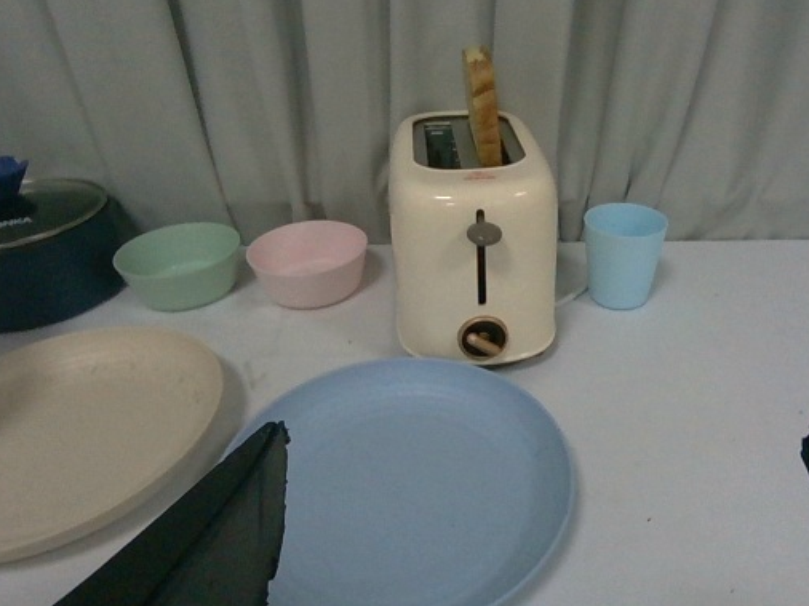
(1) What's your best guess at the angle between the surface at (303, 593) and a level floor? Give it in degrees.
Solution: approximately 13°
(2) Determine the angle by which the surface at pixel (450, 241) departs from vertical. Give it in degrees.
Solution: approximately 6°
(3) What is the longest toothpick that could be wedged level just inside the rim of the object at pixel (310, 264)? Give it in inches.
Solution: approximately 4 inches
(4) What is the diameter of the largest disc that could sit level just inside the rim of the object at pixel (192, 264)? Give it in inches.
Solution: approximately 4 inches
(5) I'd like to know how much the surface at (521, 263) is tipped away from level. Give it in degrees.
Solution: approximately 87°
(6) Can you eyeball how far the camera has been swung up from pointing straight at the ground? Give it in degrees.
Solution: approximately 58°
